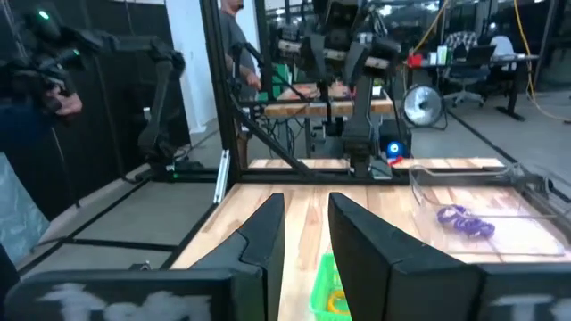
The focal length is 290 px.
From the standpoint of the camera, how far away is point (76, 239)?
7.095 ft

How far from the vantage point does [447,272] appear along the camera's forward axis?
0.043 metres

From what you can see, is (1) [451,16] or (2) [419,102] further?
(1) [451,16]

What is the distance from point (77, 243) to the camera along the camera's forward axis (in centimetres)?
211.2

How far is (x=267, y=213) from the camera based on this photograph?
0.085m

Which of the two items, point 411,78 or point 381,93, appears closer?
point 381,93

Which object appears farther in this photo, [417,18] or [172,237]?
[417,18]

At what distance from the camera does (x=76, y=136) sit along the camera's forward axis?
100.58 inches

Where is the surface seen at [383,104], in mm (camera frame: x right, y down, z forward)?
(565, -306, 1653)

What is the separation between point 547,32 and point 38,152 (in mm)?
6251

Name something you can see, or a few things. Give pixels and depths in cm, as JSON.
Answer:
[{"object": "table", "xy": [290, 198], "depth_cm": 75.4}]

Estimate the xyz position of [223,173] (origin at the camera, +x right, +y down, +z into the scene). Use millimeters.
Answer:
(-168, 42, 805)

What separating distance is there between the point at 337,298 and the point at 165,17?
3645mm

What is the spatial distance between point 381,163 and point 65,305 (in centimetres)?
83.4

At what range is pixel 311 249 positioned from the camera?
1.838ft

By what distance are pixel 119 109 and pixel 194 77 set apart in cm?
109.3

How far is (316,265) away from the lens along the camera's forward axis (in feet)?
1.708

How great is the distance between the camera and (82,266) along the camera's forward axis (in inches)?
73.36
